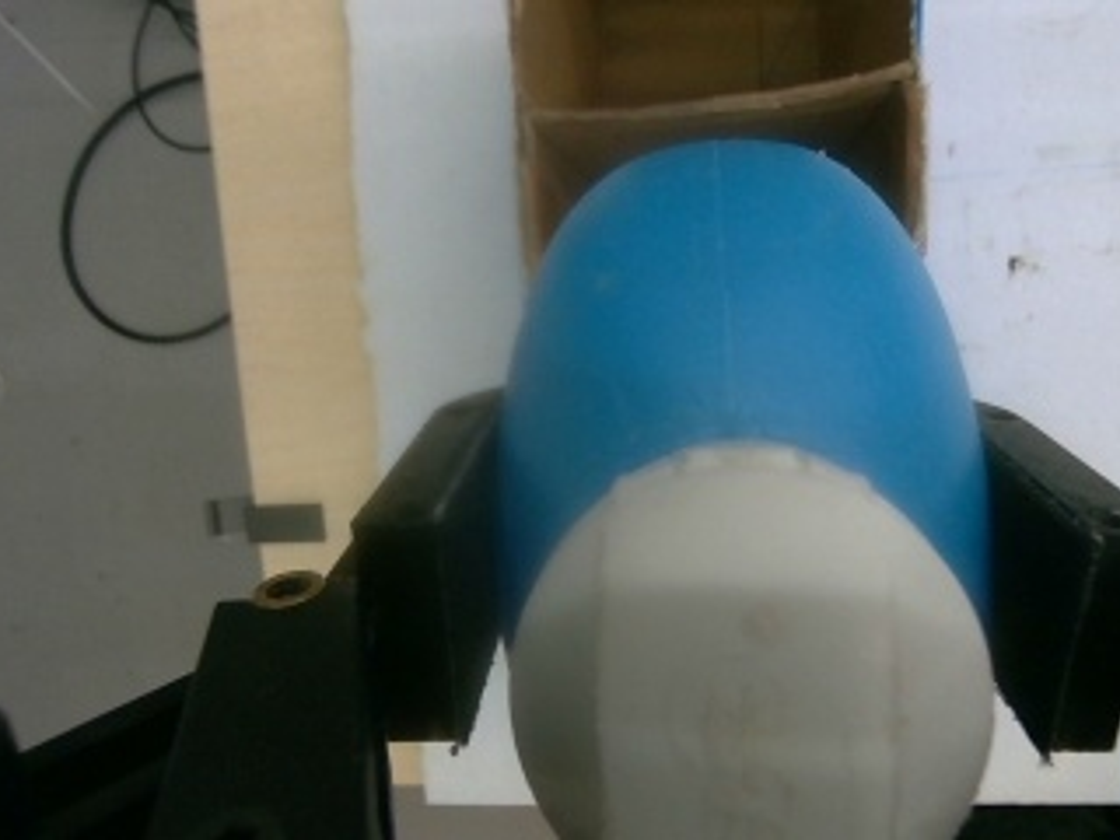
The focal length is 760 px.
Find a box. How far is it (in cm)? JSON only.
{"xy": [645, 75], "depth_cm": 33.7}
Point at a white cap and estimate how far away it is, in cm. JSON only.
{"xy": [754, 687], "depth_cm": 5.5}
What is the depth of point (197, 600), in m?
1.10
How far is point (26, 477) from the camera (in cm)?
110.2
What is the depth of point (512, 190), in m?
0.36
